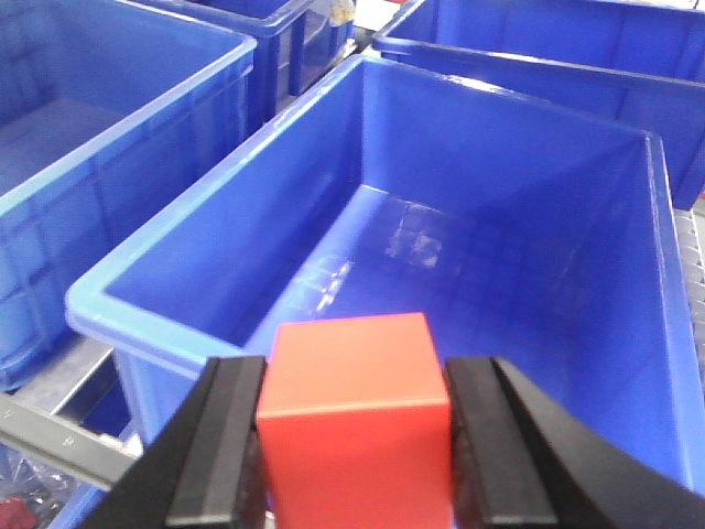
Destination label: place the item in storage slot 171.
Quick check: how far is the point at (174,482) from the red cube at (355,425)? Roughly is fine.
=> Around 0.03 meters, point to point.
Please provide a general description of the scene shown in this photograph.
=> A gripper with black fingers holds a red block in front of an open blue bin that appears to be empty. Other blue bins stand to the left and behind it, and metal framing is visible at the lower left.
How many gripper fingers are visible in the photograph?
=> Two gripper fingers are visible.
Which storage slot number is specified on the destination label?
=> The label specifies storage slot 171.
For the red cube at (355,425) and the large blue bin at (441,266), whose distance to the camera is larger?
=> Probably the large blue bin.
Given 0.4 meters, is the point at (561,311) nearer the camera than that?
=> No.
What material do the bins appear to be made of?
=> The bins appear to be made of plastic.
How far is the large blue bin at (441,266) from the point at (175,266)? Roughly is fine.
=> Somewhere around 0.34 meters.
